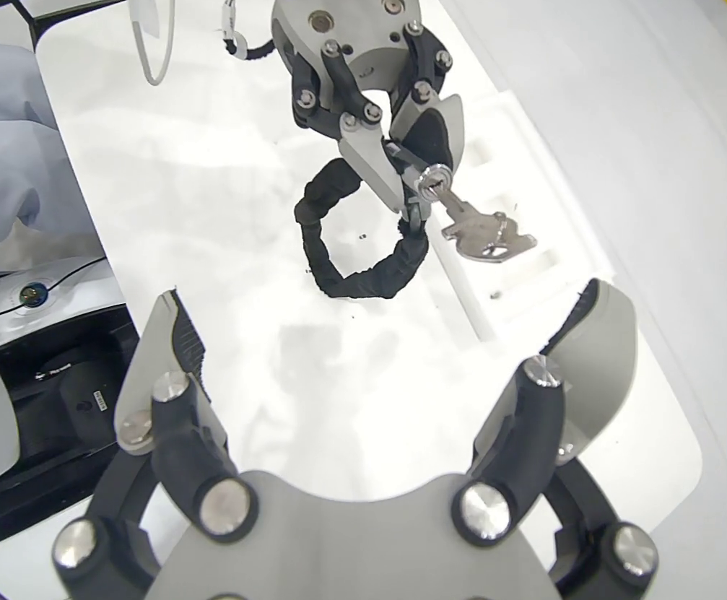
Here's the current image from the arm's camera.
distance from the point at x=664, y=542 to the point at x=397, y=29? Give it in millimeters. Just about 1636 millimeters.
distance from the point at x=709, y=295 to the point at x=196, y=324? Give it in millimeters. Just about 1755 millimeters.
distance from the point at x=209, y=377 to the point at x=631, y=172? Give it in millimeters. Just about 1625 millimeters.
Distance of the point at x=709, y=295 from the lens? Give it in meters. It's roughly 1.247 meters from the lens.
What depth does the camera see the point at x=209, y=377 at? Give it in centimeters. Estimated at 40.4 centimeters.
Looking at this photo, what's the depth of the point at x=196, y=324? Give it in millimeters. It's 409 millimeters away.
